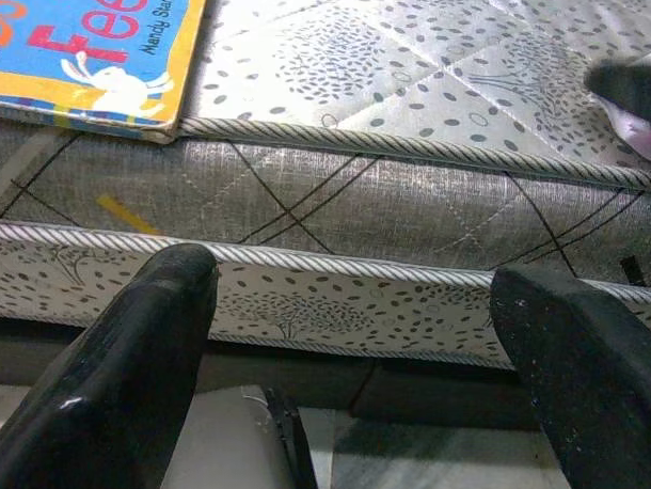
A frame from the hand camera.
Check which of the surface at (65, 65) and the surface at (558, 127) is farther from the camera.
The surface at (558, 127)
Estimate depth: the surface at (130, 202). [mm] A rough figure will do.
Approximately 229 millimetres
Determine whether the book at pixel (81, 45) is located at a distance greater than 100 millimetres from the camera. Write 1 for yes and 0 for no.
1
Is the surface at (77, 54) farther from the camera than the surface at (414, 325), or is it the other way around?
The surface at (414, 325)
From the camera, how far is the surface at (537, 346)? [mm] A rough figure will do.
Approximately 81 millimetres
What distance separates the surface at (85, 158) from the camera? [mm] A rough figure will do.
Approximately 217 millimetres
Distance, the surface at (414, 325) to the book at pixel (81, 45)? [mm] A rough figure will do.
Approximately 259 millimetres
